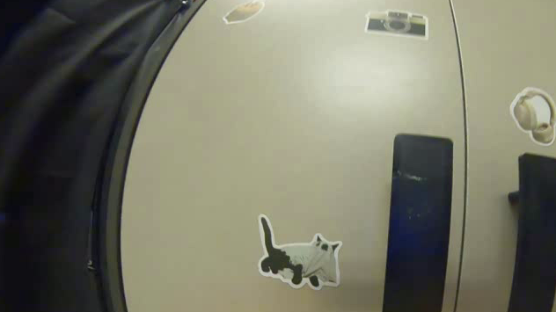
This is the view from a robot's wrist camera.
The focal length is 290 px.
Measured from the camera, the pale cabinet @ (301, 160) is 18 cm away.
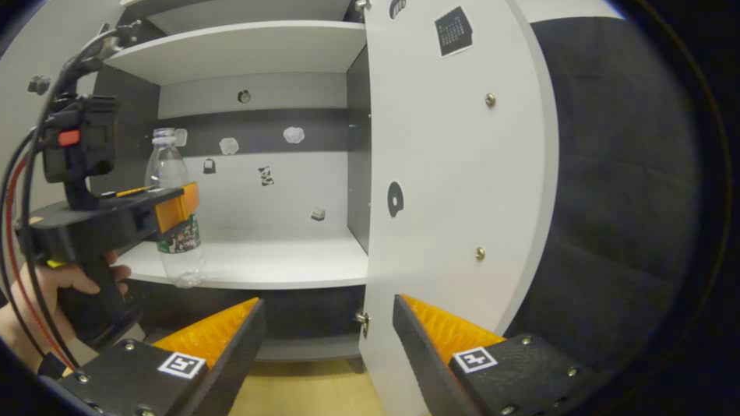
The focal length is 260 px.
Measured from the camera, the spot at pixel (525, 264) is 11 cm away.
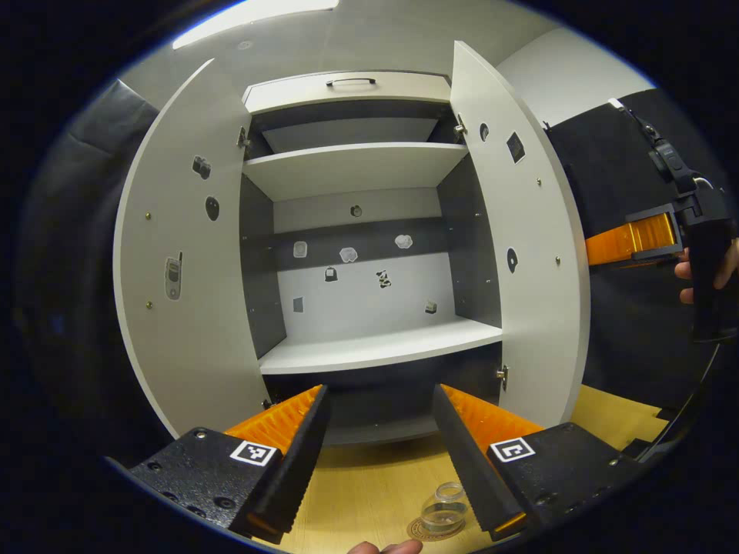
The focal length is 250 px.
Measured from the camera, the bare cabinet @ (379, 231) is 67 cm away.
